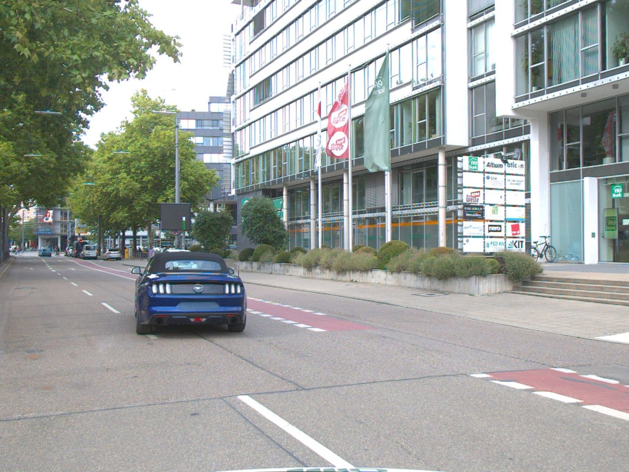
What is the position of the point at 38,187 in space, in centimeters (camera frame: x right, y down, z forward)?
(-2656, -446, 6069)

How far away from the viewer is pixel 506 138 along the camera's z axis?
32362 mm

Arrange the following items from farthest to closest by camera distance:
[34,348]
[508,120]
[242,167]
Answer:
[242,167], [508,120], [34,348]

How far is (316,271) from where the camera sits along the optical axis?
29901mm

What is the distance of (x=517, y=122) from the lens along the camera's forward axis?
1263 inches

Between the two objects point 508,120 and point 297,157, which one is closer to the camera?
point 508,120

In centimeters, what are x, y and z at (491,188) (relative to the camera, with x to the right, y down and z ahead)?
(581, -150, 2097)

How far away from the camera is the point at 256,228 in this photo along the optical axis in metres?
38.2

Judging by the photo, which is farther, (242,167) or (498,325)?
(242,167)

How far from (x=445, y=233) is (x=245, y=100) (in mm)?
33891

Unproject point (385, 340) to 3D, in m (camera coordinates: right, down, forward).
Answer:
(1.20, 1.68, 10.67)

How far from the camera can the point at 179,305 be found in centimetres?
988

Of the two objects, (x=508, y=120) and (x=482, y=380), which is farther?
(x=508, y=120)

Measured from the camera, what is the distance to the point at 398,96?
3823cm

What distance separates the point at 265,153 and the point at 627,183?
35.4 metres

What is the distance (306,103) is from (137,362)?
143 feet

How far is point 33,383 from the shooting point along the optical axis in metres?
7.13

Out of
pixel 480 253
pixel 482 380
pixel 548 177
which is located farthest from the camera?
pixel 548 177

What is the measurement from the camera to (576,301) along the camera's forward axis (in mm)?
16848

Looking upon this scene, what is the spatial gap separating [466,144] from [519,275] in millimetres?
16183

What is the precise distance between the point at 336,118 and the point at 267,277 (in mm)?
9147

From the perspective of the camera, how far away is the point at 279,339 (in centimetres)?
1083

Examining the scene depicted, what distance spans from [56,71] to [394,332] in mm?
8409
